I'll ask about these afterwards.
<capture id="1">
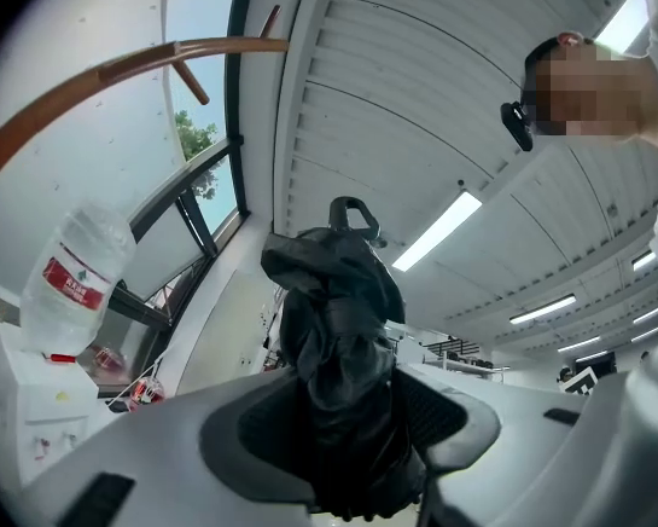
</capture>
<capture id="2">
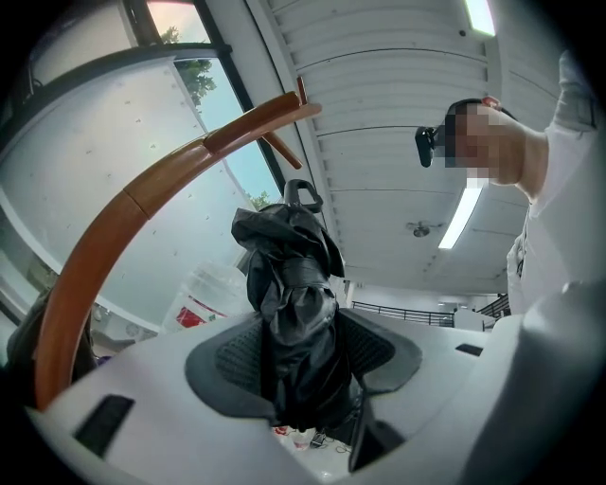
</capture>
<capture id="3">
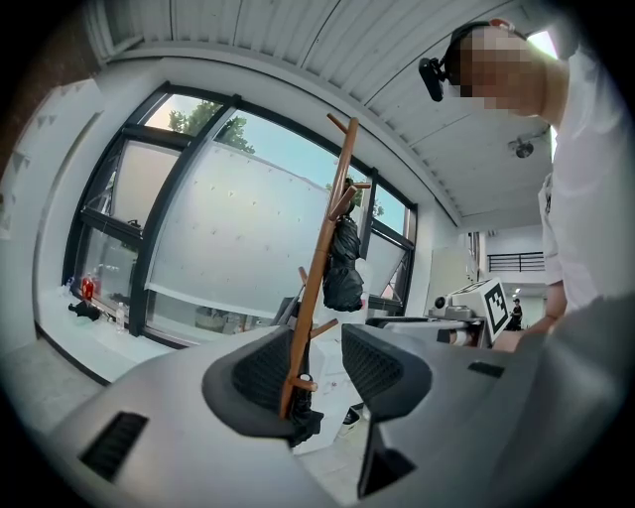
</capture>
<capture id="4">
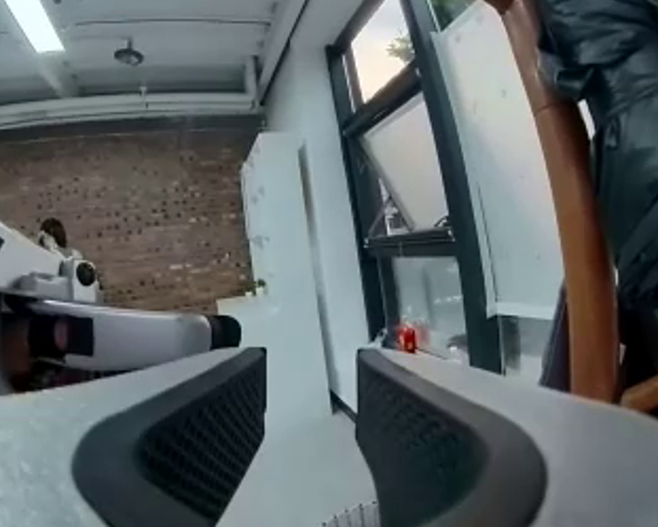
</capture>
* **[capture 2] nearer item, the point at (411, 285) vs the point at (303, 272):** the point at (303, 272)
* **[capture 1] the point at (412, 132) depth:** 4 ft
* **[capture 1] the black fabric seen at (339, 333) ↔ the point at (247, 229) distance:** 7 ft
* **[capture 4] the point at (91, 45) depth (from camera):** 6 ft
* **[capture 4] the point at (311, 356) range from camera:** 8 ft
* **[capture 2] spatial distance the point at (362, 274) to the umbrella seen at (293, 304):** 11 ft
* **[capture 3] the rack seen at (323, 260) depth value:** 1 ft
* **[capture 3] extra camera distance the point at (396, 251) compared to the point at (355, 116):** 2 ft
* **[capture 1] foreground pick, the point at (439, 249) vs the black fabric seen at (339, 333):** the black fabric seen at (339, 333)
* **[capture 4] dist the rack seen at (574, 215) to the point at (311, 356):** 8 ft
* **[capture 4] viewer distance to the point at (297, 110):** 7 ft
